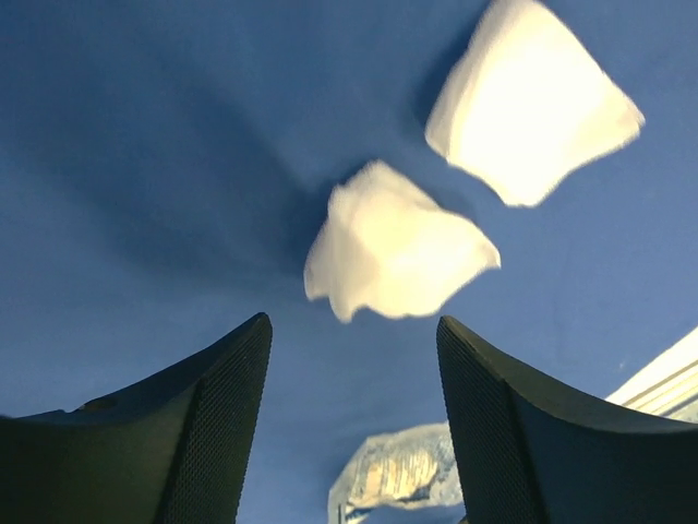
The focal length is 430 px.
Prompt: is the blurred plastic bag located at (398, 475) more distant from the lens than the drape located at (131, 164)
Response: yes

Prompt: Distance of the spot at (388, 212) from camera < 350 mm?
Response: yes

Prompt: Compare the spot at (465, 278) with the spot at (459, 448): which one is closer to the camera?
Response: spot at (459, 448)

Prompt: How far back from the lens is the spot at (681, 413) in mm?
Response: 416

Prompt: the spot at (518, 114) vs the spot at (652, 95), which is further away
Response: spot at (652, 95)

Prompt: From where this photo was taken, how far away is the spot at (247, 449) in mm?
Response: 121

